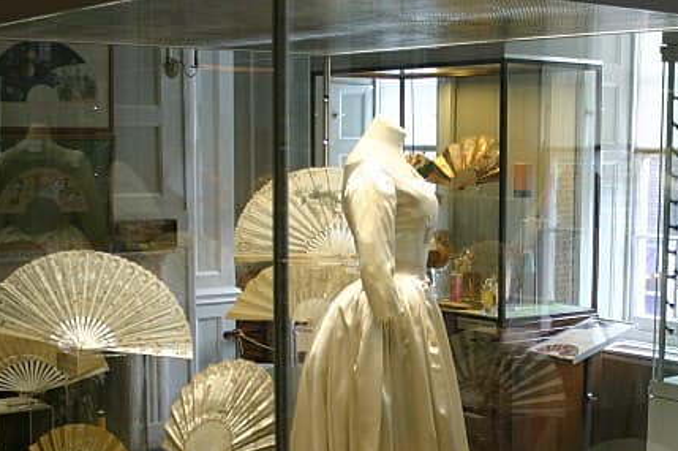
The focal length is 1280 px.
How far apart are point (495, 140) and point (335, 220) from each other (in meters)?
0.80

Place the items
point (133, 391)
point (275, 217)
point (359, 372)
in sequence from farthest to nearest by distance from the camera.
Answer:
point (133, 391), point (359, 372), point (275, 217)

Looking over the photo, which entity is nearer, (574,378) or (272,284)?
(272,284)

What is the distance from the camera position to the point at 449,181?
390 cm

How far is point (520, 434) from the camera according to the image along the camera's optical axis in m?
4.05

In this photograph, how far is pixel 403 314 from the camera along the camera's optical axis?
350 centimetres

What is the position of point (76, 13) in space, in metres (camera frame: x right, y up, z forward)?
(-0.73, 0.59, 3.70)

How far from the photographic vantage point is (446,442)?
3.58 meters

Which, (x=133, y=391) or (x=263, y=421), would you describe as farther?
(x=133, y=391)

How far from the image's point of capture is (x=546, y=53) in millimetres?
4027

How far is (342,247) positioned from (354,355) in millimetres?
294

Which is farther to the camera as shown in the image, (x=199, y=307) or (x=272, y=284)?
(x=199, y=307)

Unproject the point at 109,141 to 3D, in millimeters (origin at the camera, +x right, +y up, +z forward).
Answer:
(-717, 260, 4136)

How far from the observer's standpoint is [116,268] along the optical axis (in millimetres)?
4148

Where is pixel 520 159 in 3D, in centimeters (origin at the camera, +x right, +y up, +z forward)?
(58, 21, 407)

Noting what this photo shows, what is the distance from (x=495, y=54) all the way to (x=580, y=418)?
1.24 m

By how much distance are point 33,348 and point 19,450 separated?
343 mm

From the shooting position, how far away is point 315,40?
3111 mm

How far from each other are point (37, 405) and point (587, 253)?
1902 mm

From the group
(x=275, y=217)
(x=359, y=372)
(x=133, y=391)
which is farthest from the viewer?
(x=133, y=391)

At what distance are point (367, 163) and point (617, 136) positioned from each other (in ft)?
3.56

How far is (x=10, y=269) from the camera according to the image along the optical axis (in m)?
4.29

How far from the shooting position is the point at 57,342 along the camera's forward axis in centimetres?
425
